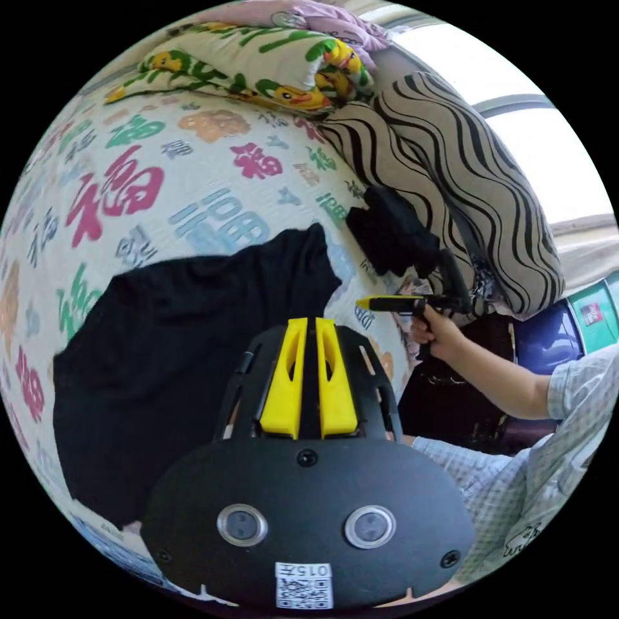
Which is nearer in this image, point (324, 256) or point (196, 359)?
point (196, 359)

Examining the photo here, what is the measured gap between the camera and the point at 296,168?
395 mm

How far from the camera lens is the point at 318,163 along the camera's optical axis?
44.9cm

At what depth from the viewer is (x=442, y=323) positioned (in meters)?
0.264

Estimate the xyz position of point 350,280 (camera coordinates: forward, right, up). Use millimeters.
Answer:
(444, 96, 89)

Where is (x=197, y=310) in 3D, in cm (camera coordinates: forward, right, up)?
(23.5, -16.8, 0.8)

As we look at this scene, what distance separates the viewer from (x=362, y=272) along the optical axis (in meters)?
0.475

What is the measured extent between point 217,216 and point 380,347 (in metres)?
0.497

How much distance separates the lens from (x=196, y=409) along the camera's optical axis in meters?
0.220

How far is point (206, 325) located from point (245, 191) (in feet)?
0.922

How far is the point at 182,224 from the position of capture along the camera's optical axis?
0.238 metres

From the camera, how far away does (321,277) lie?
374mm

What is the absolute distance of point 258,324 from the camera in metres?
0.286

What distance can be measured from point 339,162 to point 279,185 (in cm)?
33.4

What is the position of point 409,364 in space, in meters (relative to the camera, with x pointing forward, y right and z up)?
(0.578, 0.348, -0.174)

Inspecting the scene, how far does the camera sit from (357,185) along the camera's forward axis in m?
0.546

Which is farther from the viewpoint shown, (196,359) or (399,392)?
(399,392)

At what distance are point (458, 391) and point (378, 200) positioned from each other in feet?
2.386

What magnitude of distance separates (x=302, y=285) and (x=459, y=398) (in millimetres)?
728

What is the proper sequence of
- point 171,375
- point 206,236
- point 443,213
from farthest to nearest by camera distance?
point 443,213, point 206,236, point 171,375

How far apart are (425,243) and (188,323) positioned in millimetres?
538

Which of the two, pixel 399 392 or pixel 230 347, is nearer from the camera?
pixel 230 347

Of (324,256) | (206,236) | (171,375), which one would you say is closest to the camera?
(171,375)
